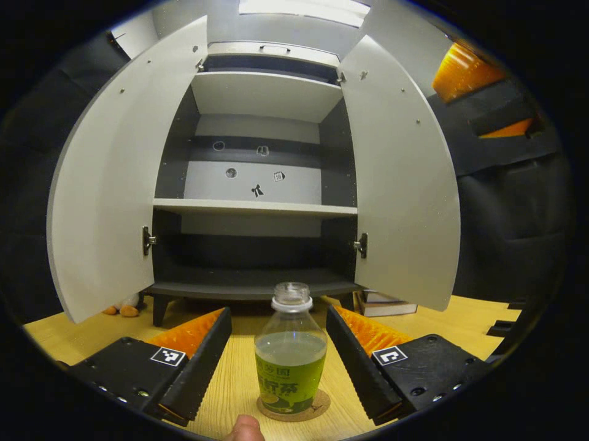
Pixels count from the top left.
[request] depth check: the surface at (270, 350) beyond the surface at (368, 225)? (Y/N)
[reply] N
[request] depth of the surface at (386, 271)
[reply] approx. 34.2 centimeters
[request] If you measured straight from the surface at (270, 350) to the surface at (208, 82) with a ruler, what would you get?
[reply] approx. 68.9 centimeters
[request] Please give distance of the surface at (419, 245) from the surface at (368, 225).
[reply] approx. 15.0 centimeters
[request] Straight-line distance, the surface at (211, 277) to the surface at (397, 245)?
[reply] approx. 43.6 centimeters
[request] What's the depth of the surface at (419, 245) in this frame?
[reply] approx. 27.0 centimeters
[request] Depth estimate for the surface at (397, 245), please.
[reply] approx. 32.0 centimeters
